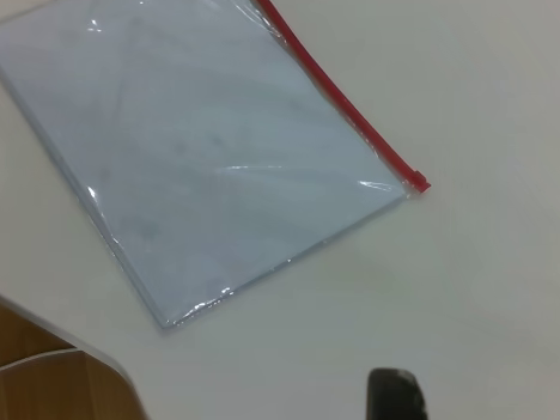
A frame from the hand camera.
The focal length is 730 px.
Tell me the distance from the viewpoint to the bag seen at column 193, row 129. Answer in a sentence.

It's roughly 22.9 inches from the lens.

Of the spot at column 547, row 20 and the spot at column 347, row 277, which sits deeper in the scene? Tell me briefly.

The spot at column 547, row 20, I'd say.

How far does the camera sit from the spot at column 224, row 327? Answer in a sentence.

The spot at column 224, row 327 sits about 19.6 inches away.

50 inches — is the spot at column 351, row 218 closer than that to the camera?

Yes.

How far is the spot at column 464, row 138 from where the picture was taken? Tell me briefly.

Around 23.9 inches.

the depth at the spot at column 169, row 121? Tell me briefly.

Approximately 23.0 inches.

the spot at column 455, row 291 further than 34 inches from cam

No.

